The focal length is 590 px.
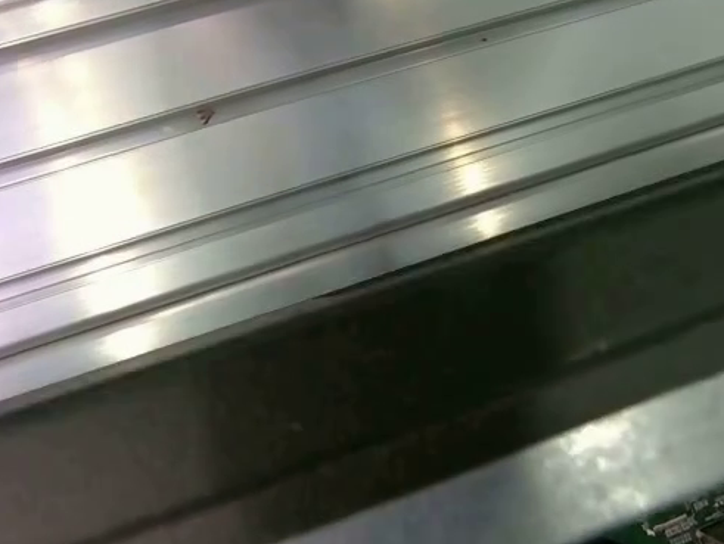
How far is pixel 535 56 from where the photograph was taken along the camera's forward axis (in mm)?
219

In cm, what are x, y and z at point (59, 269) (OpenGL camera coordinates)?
(-10.4, 0.1, -19.7)

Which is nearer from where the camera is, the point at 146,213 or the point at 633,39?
the point at 146,213

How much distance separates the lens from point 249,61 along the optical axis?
0.693ft

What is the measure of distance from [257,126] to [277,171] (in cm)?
1.9

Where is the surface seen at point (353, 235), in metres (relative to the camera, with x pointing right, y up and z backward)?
(-0.003, 0.013, -0.209)

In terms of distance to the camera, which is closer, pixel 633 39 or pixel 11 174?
pixel 11 174

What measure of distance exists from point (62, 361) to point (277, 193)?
0.305 feet

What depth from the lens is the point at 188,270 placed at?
20.2 cm

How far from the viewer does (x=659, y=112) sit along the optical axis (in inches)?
8.78

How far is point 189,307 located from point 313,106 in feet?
0.277

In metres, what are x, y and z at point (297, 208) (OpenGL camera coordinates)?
(-0.023, 0.023, -0.208)

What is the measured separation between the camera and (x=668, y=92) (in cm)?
22.4

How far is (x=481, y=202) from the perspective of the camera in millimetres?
215

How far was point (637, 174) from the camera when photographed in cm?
22.2

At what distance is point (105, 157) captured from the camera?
0.202 meters

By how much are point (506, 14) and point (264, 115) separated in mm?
101

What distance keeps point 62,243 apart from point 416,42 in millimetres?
147

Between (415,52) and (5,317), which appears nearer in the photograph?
(5,317)

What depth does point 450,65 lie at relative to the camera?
217 millimetres

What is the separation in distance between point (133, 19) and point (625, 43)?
18.6 centimetres
